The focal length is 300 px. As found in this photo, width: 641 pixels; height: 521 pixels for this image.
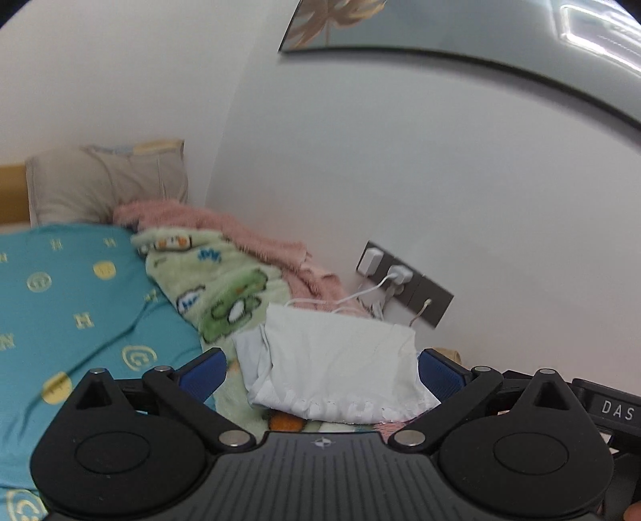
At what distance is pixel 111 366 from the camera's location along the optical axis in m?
0.448

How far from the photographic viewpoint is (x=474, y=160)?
54.6 cm

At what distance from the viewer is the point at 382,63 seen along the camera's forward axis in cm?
65.9

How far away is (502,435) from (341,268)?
0.775 metres

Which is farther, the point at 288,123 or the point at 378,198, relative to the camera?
the point at 288,123

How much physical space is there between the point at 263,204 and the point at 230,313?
1.918 feet

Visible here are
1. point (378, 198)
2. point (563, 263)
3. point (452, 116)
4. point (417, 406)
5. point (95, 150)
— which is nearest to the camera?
point (417, 406)

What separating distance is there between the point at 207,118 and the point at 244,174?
39.2 centimetres

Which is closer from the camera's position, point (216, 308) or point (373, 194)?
point (216, 308)

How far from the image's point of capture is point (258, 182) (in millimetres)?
1079

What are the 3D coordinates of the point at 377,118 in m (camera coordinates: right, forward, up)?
(0.142, 0.700, 0.425)

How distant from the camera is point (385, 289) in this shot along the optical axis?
0.714 m

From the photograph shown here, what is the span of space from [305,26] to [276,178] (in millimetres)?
622

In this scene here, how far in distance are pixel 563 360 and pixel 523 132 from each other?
1.541ft

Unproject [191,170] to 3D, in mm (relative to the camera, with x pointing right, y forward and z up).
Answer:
(-635, 1265, 525)

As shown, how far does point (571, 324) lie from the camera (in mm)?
426

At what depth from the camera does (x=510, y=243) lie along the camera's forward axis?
0.511 meters

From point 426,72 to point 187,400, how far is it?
2.643ft

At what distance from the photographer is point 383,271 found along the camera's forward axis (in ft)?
2.360

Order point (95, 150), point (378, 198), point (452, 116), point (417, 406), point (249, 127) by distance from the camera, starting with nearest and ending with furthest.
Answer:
point (417, 406) < point (452, 116) < point (378, 198) < point (95, 150) < point (249, 127)

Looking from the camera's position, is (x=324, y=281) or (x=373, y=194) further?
(x=373, y=194)

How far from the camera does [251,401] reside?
33.6 cm

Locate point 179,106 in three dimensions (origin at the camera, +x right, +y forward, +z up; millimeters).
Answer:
(-643, 1051, 772)
